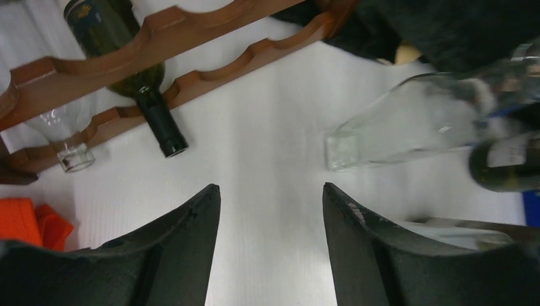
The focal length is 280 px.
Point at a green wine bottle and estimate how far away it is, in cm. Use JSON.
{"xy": [503, 159], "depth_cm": 33.9}
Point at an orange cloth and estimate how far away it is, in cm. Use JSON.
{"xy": [36, 226], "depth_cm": 25.8}
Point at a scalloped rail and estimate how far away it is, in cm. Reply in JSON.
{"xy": [118, 119], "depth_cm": 29.5}
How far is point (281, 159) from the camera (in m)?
0.35
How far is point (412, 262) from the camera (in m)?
0.05
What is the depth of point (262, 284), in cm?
32.9
